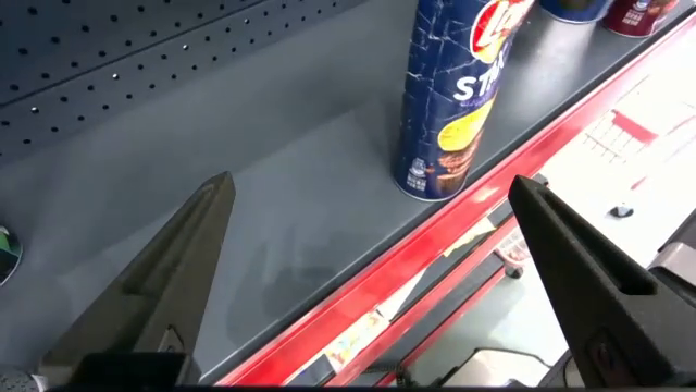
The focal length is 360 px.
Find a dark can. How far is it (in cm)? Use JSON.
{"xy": [464, 28], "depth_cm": 18.3}
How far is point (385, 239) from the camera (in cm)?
28.5
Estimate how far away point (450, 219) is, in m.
0.306
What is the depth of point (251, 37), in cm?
41.4
